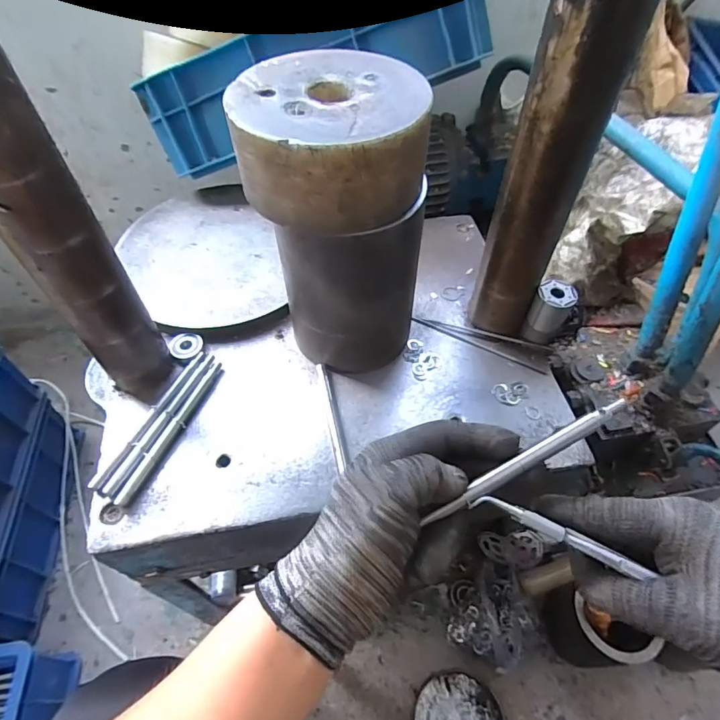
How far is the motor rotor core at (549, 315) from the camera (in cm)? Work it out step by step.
Endpoints: (563, 282), (537, 344)
True size ~ 7.0 cm
Apparent size = sqrt((563 - 537)**2 + (344 - 282)**2) = 67 px
Focal length ~ 470 px
Distance = focal length * true size / apparent size = 470 * 7.0 / 67 = 49.1 cm
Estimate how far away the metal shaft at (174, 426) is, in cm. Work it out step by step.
Endpoints: (218, 362), (117, 506)
True size ~ 17.2 cm
Apparent size = sqrt((218 - 117)**2 + (506 - 362)**2) = 176 px
Distance = focal length * true size / apparent size = 470 * 17.2 / 176 = 45.9 cm
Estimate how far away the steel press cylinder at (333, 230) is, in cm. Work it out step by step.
Endpoints: (338, 49), (315, 364)
True size ~ 29.3 cm
Apparent size = sqrt((338 - 315)**2 + (364 - 49)**2) = 316 px
Distance = focal length * true size / apparent size = 470 * 29.3 / 316 = 43.6 cm
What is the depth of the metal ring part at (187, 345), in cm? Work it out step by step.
Endpoints: (167, 345), (203, 345)
True size ~ 3.9 cm
Apparent size = 203 - 167 = 36 px
Distance = focal length * true size / apparent size = 470 * 3.9 / 36 = 50.9 cm
